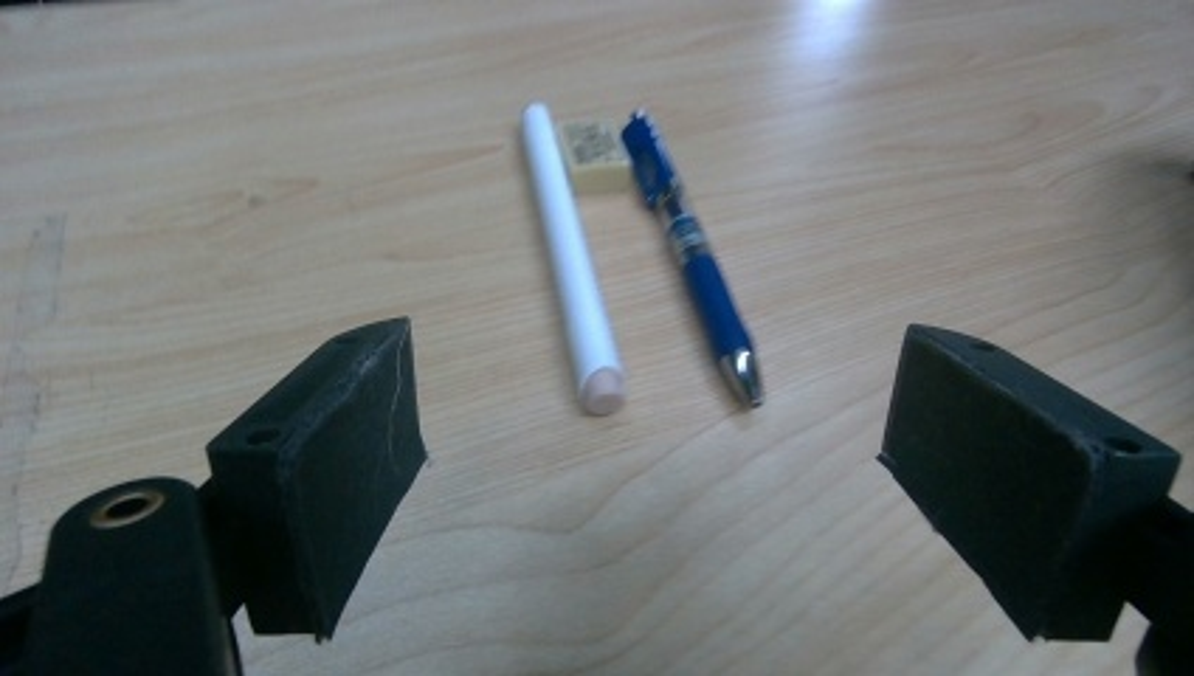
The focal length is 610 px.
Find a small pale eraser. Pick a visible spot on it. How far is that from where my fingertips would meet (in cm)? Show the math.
Where the fingertips would meet: at (649, 379), depth ≈ 11.4 cm
Small pale eraser: at (589, 139), depth ≈ 23.2 cm
Ahead = object depth − fingertip depth = 23.2 − 11.4 = 11.8 cm
Right of the fingertips ≈ -1.2 cm
Down from the fingertips ≈ -8.3 cm
Straight-line distance = √(ahead² + right² + down²) = √(11.8² + (-1.2)² + (-8.3)²) = 14.5 cm
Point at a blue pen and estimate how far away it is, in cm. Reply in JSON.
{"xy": [657, 176], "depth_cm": 22.5}
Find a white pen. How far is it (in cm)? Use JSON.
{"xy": [589, 333], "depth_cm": 16.9}
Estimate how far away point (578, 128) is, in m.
0.237
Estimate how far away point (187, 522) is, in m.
0.060
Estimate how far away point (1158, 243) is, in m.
0.230
